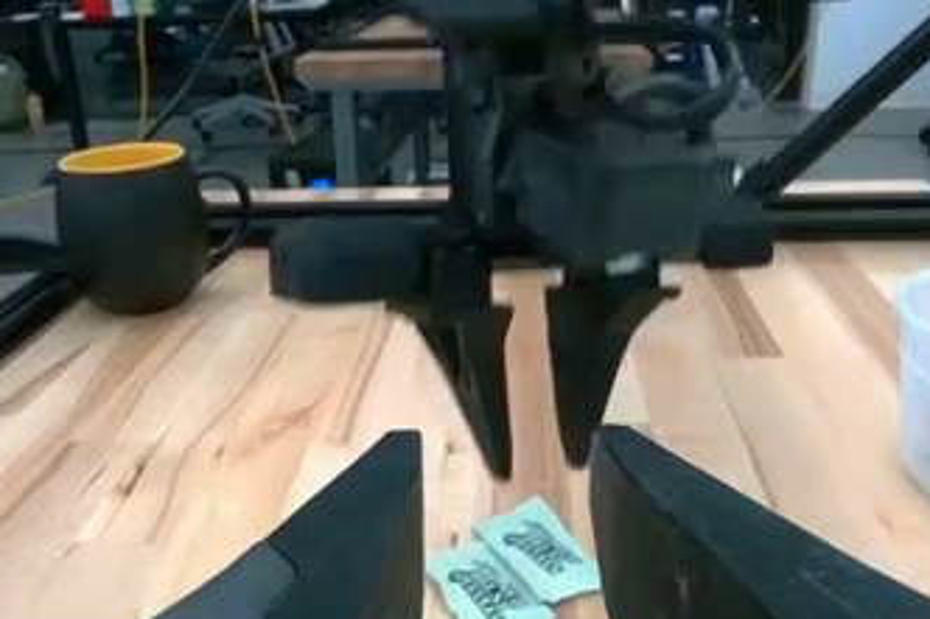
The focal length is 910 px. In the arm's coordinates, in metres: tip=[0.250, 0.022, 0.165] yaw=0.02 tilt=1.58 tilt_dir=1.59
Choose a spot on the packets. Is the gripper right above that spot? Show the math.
Packets: at (516, 578)
Spot straight below the gripper: below the image
Offset right in the image ≈ 0.015 m
Offset up in the image ≈ 0.210 m
Image right, in the arm's axes = (cos(yaw), sin(yaw)) = (cos(0.02), sin(0.02)) = (1.000, 0.020)
Image up, in the arm's axes = (-sin(yaw), cos(yaw)) = (-0.020, 1.000)
Move = offset right × image right + offset up × image up = 0.015 × (1.000, 0.020) + 0.210 × (-0.020, 1.000) = (0.011, 0.210) m
New position = tip + move = (0.250, 0.022) + (0.011, 0.210) = (0.261, 0.232) m
Length of the move = √(0.011² + 0.210²) = 0.210 m
Lined up (within 0.02 m)? 0.210 ≥ 0.02, so no
